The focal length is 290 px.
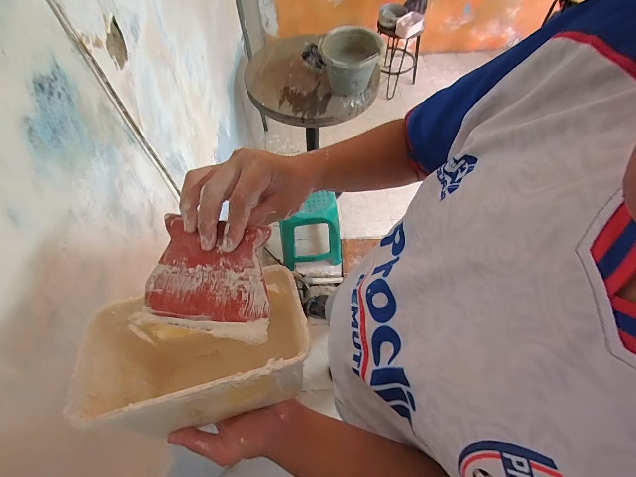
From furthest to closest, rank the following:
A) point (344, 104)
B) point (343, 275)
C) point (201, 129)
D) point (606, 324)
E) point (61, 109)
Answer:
1. point (343, 275)
2. point (344, 104)
3. point (201, 129)
4. point (61, 109)
5. point (606, 324)

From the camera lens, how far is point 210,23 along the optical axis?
111.7 centimetres

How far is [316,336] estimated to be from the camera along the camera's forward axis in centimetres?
140.2

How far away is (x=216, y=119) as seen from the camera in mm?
1012

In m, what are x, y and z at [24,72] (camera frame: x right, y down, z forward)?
(-0.320, -0.181, 0.311)

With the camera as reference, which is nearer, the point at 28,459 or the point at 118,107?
the point at 28,459

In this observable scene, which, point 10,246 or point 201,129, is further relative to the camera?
point 201,129

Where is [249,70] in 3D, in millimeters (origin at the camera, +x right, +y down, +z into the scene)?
(-293, -715, 1214)

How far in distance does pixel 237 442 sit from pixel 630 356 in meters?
0.325

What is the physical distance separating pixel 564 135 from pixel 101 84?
0.559 m

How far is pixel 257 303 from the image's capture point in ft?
0.860

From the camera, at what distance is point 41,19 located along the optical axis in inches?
13.18

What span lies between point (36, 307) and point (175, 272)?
0.178 metres

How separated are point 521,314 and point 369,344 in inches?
7.74

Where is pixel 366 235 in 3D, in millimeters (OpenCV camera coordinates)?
(294, -17, 1743)

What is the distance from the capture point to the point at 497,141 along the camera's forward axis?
22.2cm

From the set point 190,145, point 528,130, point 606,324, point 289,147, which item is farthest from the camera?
point 289,147

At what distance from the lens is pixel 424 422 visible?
227mm

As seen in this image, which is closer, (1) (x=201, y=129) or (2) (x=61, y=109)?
(2) (x=61, y=109)

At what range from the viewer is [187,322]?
27.2 centimetres

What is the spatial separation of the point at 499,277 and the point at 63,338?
452mm

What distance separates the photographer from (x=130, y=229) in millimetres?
473

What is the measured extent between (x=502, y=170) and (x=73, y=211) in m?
0.477
